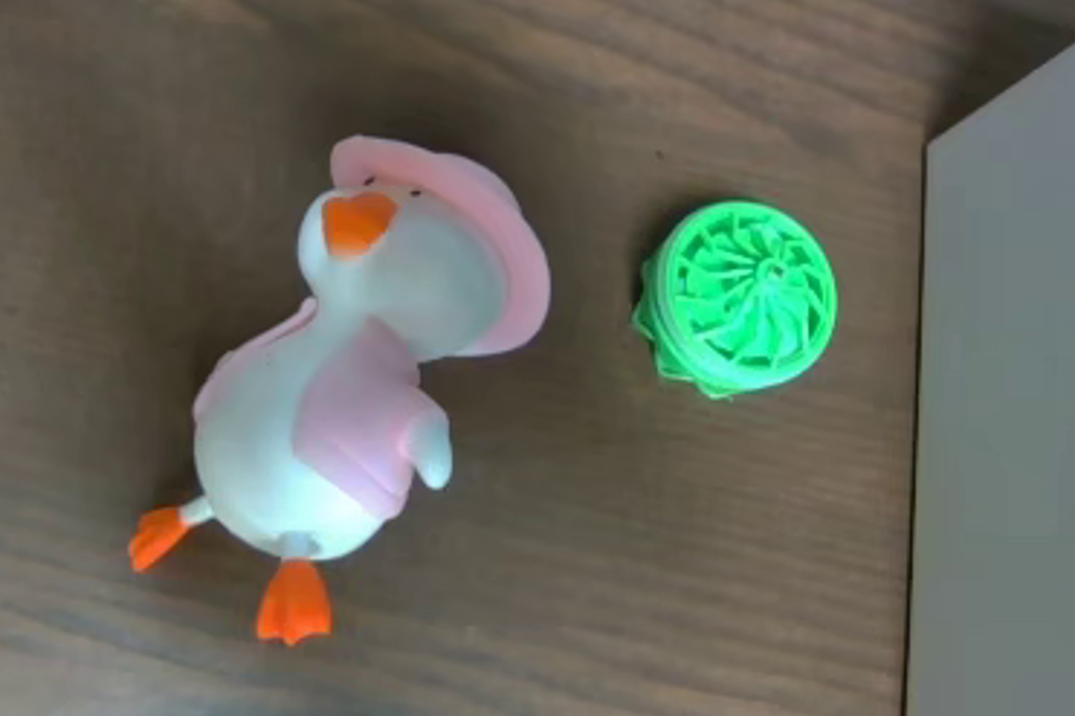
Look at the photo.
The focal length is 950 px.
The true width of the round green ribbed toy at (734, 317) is two inches.
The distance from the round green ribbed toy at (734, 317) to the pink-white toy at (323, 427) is five inches.
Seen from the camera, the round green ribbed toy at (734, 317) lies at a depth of ten inches.
